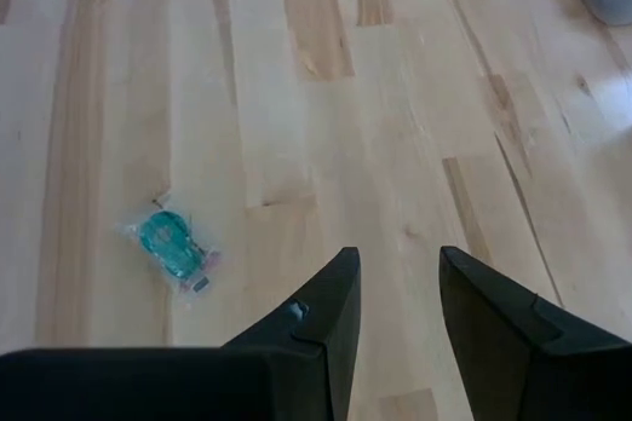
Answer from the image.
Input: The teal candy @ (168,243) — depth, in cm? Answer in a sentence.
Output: The teal candy @ (168,243) sits 22.4 cm from the camera.
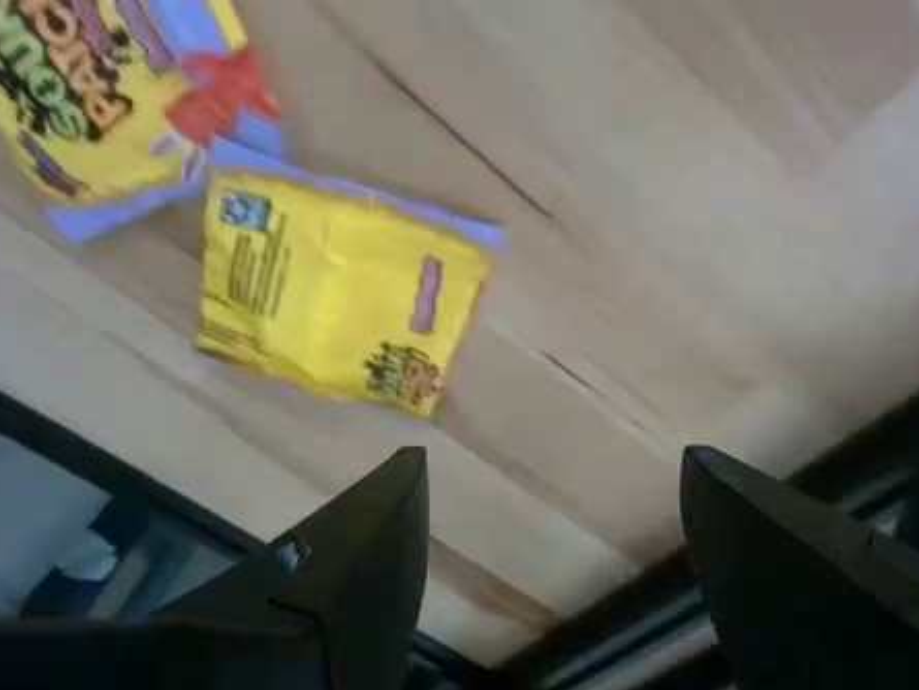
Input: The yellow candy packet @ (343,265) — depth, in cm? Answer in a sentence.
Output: The yellow candy packet @ (343,265) sits 19.1 cm from the camera.
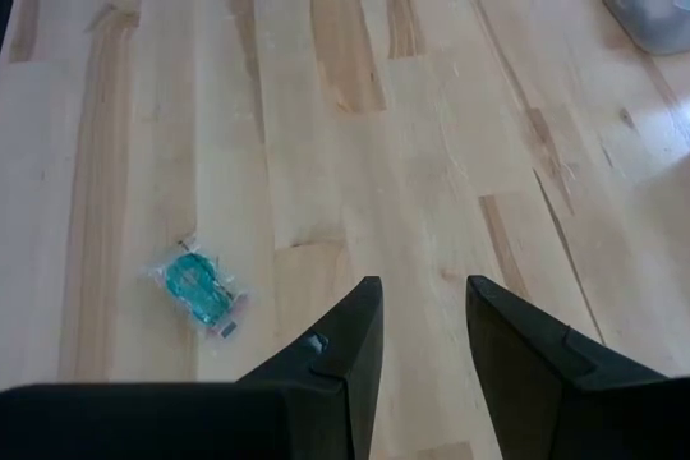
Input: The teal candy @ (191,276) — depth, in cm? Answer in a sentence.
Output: The teal candy @ (191,276) sits 22.9 cm from the camera.
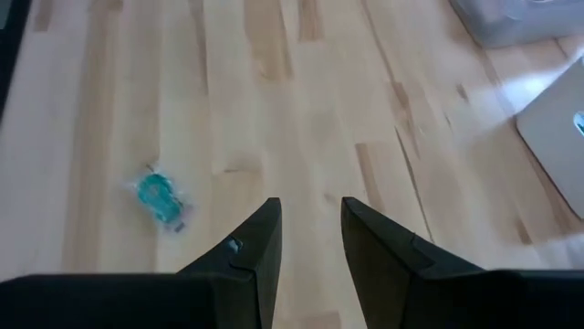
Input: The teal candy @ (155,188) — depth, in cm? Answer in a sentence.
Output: The teal candy @ (155,188) sits 24.0 cm from the camera.
